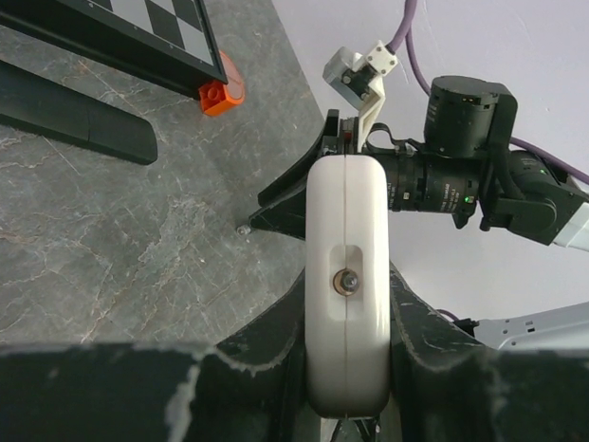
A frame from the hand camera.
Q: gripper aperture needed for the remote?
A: Just about 0.018 m.
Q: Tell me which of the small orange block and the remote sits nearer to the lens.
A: Closer: the remote
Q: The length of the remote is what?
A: Approximately 0.056 m.
